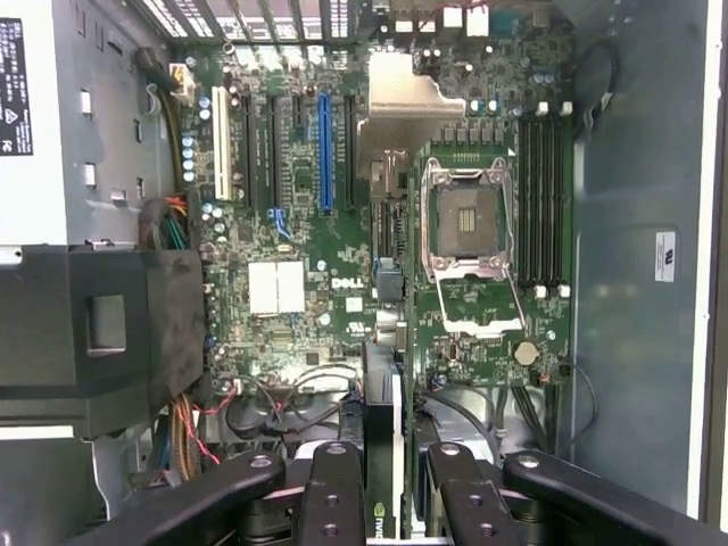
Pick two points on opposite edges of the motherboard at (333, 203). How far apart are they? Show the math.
Physical size ~ 31.1 cm
Edges: (190, 207), (570, 197)
Size in the image = sqrt((570 - 190)**2 + (207 - 197)**2) = 380 px
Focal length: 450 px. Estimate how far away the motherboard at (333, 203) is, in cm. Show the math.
Depth = focal length * physical size / size in the image = 450 * 31.1 / 380 = 36.8 cm
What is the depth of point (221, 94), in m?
0.35
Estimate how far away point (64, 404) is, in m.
0.23
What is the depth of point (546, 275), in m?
0.38
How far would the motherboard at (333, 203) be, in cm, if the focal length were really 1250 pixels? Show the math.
Depth = focal length * physical size / size in the image = 1250 * 31.1 / 380 = 102.3 cm
